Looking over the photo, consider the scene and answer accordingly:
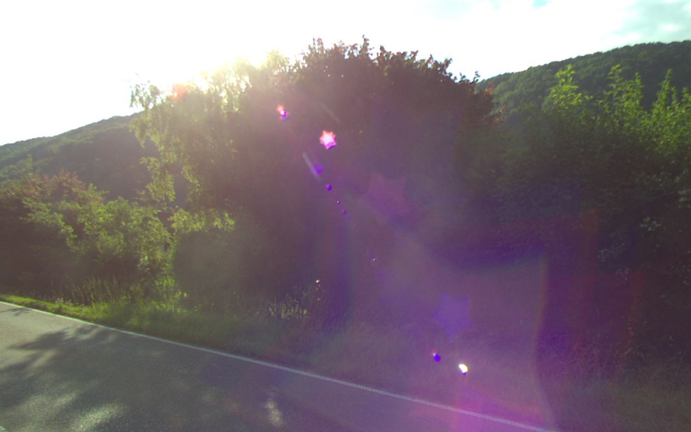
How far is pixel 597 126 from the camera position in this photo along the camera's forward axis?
835cm

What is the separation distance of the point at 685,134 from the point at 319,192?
6.21 meters

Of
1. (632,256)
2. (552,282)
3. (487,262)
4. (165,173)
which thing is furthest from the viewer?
(165,173)

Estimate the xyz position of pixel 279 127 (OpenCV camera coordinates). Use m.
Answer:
(-1.49, -1.96, 12.27)

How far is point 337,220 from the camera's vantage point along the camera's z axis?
1122cm

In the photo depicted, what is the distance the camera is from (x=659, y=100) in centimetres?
832

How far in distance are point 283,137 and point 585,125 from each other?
585 centimetres

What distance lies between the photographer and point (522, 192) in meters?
8.55

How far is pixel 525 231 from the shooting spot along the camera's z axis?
8439mm

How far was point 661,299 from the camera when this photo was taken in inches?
308

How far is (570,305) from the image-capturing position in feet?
28.7

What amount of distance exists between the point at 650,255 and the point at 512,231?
2155mm

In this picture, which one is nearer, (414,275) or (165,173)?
(414,275)

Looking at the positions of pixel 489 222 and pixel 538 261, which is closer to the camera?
pixel 538 261

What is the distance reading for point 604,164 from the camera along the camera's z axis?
800 centimetres

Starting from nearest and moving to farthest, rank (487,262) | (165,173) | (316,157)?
(487,262) < (316,157) < (165,173)

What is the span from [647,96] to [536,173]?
2081mm

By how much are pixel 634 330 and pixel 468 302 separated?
116 inches

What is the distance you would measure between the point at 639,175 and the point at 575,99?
5.46 feet

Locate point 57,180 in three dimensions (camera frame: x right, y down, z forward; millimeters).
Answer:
(-13006, -1571, 24515)

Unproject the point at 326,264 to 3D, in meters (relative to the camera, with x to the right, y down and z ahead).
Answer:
(-0.40, 1.03, 11.64)

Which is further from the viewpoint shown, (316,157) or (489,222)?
(316,157)

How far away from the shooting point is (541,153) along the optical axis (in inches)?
369
